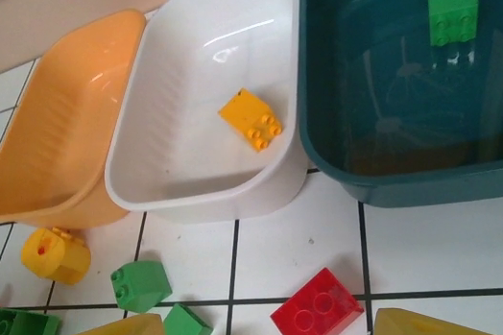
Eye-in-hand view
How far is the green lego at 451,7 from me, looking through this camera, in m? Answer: 0.271 m
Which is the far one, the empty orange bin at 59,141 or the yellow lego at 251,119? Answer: the empty orange bin
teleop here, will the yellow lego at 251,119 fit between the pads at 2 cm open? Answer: nope
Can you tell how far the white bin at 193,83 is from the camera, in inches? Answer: 15.9 in
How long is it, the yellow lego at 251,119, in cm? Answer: 4.9 cm
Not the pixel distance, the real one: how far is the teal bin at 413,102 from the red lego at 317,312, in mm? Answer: 172 mm
